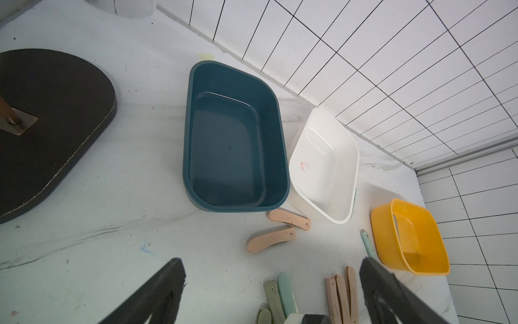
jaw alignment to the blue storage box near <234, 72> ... Left by 61 millimeters and up by 75 millimeters
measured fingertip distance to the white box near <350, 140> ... 445 millimeters
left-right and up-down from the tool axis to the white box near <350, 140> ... Right by 214 millimeters and down by 76 millimeters
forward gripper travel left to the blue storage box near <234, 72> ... 305 millimeters
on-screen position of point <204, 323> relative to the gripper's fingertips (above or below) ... Below
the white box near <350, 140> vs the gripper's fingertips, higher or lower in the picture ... Higher
